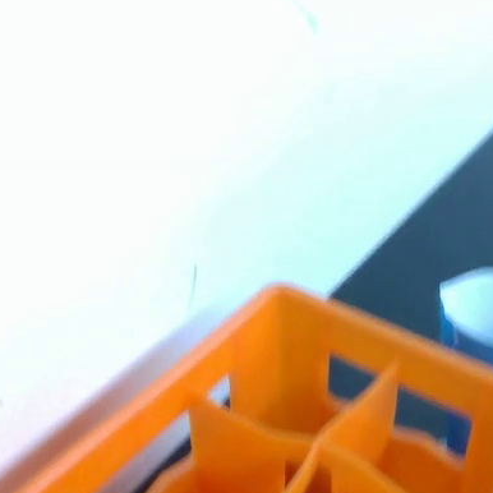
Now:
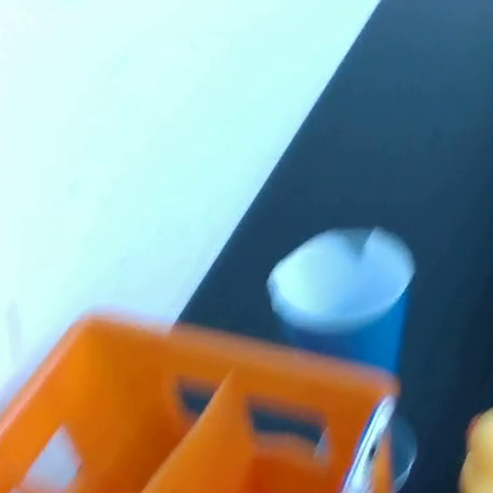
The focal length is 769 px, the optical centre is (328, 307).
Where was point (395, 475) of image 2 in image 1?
out of view
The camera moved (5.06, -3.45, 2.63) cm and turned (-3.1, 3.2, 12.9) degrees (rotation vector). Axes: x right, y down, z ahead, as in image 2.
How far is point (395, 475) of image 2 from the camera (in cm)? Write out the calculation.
Same point in image 1: out of view, so can't triangulate
Depth by eye ≈ 46.2 cm
